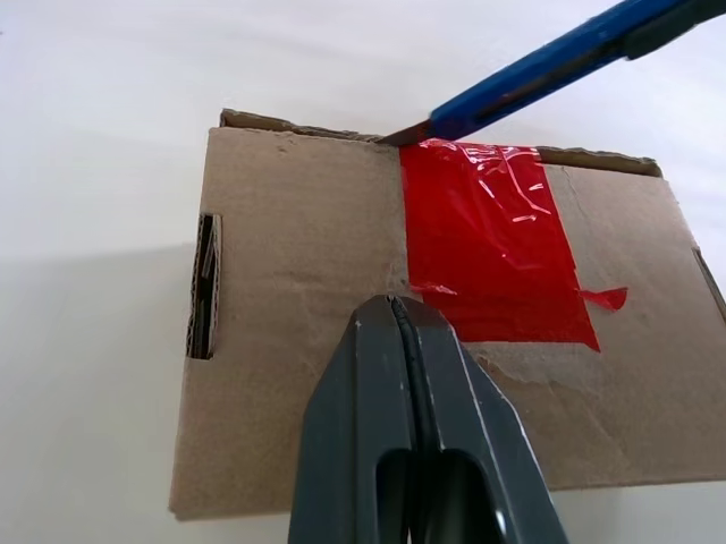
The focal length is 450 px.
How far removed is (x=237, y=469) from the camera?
8.1cm

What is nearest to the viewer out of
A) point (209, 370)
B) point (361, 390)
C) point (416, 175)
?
point (361, 390)

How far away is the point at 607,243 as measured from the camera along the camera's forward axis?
0.12 m

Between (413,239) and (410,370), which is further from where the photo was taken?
(413,239)

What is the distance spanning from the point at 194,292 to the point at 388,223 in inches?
1.93

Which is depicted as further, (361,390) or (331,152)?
(331,152)

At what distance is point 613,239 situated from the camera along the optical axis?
126 millimetres

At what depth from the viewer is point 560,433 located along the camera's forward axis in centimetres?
9.6

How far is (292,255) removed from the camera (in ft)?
0.34

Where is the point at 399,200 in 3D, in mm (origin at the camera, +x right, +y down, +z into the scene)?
(10, -19, 117)

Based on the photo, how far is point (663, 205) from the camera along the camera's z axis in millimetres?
138

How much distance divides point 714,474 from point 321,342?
0.09 metres

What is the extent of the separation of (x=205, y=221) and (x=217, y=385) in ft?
0.12

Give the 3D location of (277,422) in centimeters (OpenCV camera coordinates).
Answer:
(-1.7, 2.9, 8.7)

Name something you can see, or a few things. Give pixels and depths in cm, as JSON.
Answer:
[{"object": "red tape", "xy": [494, 243], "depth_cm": 11.6}, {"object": "blue cutter", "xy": [533, 68], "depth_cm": 10.9}]

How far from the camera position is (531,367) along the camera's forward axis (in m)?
0.10

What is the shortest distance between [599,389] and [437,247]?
0.05m

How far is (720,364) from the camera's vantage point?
0.11m
